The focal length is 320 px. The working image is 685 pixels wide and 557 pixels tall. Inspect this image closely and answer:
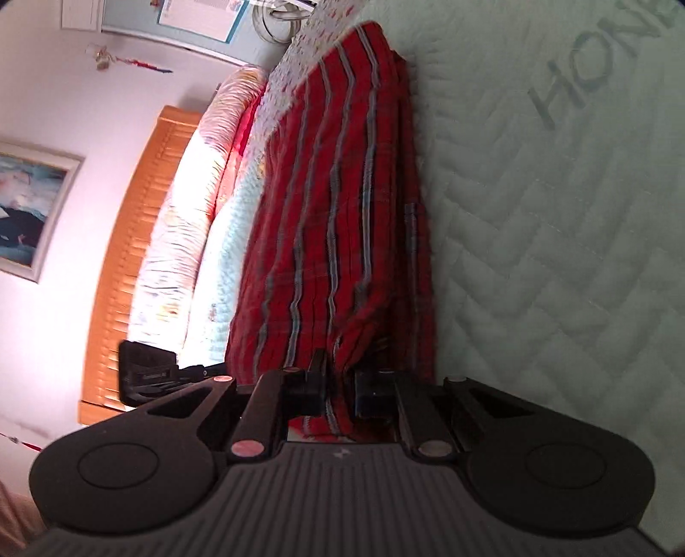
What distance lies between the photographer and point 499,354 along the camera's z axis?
120 millimetres

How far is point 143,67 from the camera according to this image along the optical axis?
1.441 m

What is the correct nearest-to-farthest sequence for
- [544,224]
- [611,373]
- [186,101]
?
1. [611,373]
2. [544,224]
3. [186,101]

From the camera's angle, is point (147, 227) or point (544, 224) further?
point (147, 227)

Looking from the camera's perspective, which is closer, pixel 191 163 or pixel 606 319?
pixel 606 319

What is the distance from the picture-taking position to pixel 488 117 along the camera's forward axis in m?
0.151

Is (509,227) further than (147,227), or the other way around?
(147,227)

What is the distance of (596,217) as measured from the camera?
0.092 meters

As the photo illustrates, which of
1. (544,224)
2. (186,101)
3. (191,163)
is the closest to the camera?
(544,224)

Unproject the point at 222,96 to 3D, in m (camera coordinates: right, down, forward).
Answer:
(-0.557, -0.865, 1.171)

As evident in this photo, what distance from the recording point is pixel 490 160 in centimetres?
14.6

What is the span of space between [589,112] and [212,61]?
2.531 meters

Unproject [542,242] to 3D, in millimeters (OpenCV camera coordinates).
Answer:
(82, -18, 113)

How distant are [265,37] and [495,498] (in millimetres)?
2467

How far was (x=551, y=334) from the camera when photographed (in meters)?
0.101

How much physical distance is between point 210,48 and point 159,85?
50.5cm

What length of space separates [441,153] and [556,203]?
0.296 feet

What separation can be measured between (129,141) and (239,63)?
1046 millimetres

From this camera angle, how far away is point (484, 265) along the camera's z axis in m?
0.138

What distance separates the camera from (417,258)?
0.544ft

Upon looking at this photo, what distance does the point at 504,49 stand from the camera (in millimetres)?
142

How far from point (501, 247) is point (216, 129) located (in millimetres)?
1307

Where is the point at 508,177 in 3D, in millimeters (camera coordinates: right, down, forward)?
(80, -54, 135)
